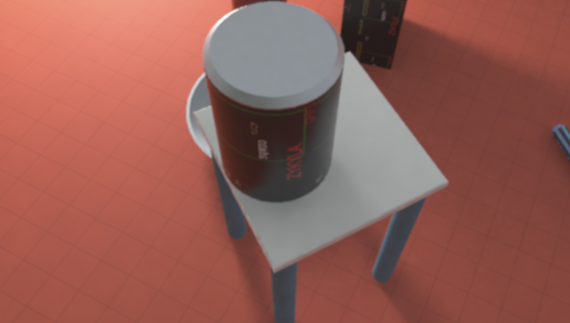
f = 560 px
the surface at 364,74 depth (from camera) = 42 cm
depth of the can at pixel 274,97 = 27 cm
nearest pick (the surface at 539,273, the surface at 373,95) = The surface at 373,95
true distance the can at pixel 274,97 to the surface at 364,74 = 17 cm
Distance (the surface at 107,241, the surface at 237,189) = 25 cm
